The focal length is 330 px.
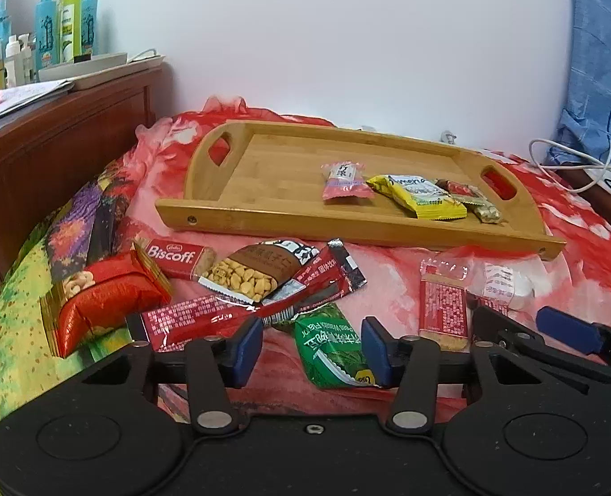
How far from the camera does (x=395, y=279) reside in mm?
240

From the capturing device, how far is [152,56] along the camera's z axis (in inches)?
22.16

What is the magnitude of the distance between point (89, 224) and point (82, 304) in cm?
14.7

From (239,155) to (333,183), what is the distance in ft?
0.462

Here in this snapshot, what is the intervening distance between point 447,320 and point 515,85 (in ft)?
2.346

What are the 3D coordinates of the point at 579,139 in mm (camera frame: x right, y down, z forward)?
(646, -255, 559)

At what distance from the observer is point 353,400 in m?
0.167

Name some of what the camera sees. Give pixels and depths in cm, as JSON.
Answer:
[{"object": "red foil bag", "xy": [106, 305], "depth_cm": 17.0}, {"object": "wooden cabinet", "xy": [48, 149], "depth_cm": 29.5}, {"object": "yellow packet", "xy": [419, 196], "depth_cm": 29.4}, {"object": "Biscoff bar", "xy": [173, 256], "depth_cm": 23.3}, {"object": "wooden tray", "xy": [272, 225], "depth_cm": 25.7}, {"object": "peanut packet", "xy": [249, 274], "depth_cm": 20.8}]

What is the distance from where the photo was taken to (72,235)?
0.852 feet

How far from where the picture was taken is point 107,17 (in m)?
0.523

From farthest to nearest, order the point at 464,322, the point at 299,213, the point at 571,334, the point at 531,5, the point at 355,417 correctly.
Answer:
the point at 531,5
the point at 299,213
the point at 464,322
the point at 571,334
the point at 355,417

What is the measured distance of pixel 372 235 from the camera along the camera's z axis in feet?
0.857

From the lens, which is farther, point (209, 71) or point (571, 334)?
point (209, 71)

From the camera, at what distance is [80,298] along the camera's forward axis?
0.162m

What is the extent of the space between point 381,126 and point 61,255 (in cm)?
65.9

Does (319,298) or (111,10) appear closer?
(319,298)

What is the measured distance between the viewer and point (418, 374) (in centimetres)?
7.8

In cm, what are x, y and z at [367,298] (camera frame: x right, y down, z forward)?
(4.3, 3.4, 22.5)
